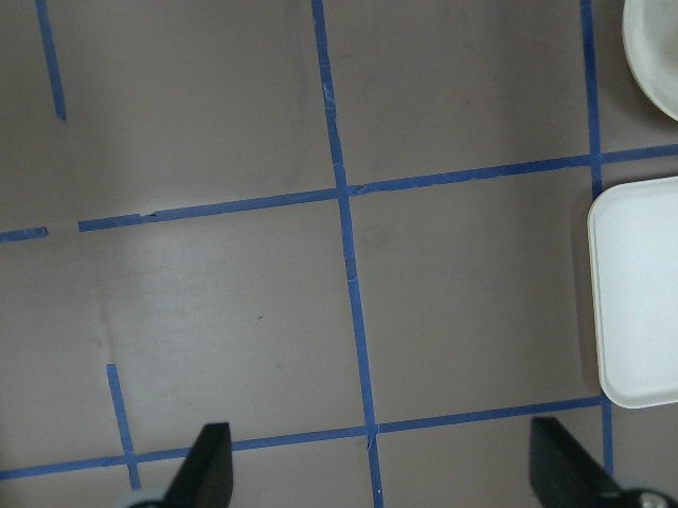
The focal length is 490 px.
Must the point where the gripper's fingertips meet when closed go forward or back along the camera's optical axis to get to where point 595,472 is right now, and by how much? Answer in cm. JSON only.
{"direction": "back", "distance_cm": 4.7}

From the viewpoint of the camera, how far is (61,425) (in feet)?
1.62

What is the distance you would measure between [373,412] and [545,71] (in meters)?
0.36

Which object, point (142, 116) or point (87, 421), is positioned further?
point (87, 421)

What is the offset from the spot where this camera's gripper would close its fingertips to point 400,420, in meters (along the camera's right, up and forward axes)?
(0.048, -0.110, 0.336)

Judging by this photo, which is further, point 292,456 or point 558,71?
point 292,456

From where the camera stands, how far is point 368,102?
1.466 feet

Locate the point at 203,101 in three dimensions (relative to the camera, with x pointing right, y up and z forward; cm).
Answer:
(-12.4, 13.9, 44.6)

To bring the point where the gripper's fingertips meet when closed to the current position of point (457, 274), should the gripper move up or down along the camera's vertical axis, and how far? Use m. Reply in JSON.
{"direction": "up", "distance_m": 0.038}

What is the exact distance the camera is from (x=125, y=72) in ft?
1.45

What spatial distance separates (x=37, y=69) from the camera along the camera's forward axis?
0.44 meters

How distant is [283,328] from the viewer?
0.48 meters

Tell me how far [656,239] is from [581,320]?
0.337 ft

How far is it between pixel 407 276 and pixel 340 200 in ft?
0.32

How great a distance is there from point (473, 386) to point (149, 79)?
422 millimetres

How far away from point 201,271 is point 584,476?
15.98 inches

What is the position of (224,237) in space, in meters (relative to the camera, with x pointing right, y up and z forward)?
(-0.111, 0.016, 0.465)

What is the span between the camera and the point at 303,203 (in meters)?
0.46

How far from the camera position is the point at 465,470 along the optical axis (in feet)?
1.66

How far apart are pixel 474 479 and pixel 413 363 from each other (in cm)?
14.2

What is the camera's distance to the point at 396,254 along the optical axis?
0.47m

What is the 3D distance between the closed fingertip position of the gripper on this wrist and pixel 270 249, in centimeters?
32.3

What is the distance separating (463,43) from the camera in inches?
17.31

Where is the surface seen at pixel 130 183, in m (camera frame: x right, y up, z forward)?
(-0.195, 0.065, 0.457)
